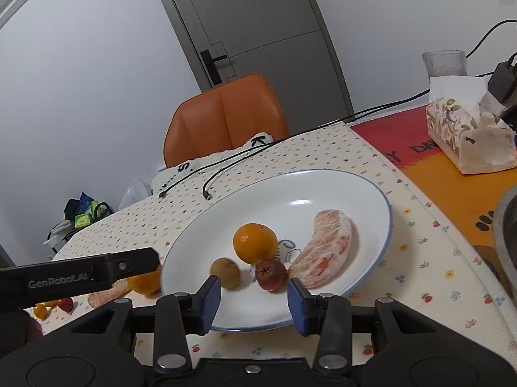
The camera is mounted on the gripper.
> To crop this photo so the brownish fruit @ (270, 272) stays in but the red fruit @ (66, 305) is cut off, which side should I trim from, right or left?
left
> If this image were split down the middle into two tiles, which tile would lack the red fruit @ (66, 305), left or right?
right
